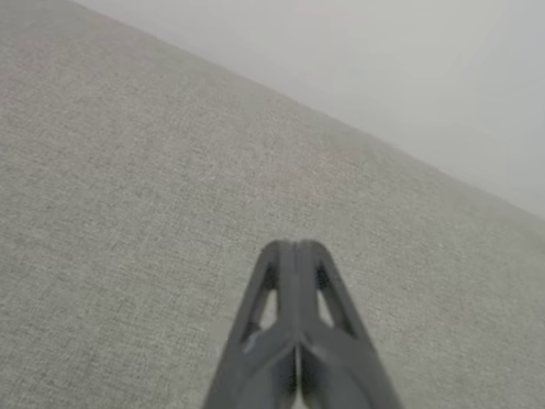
Q: Judging from the image, how far is pixel [496, 408] from pixel [329, 8] (meters)?
A: 0.481 m
Q: Depth of pixel [496, 408] from the viewer (meters)?
A: 0.276 m
Q: Between pixel [537, 222] and pixel [453, 114], what's the distance (meters)?
A: 0.223 m
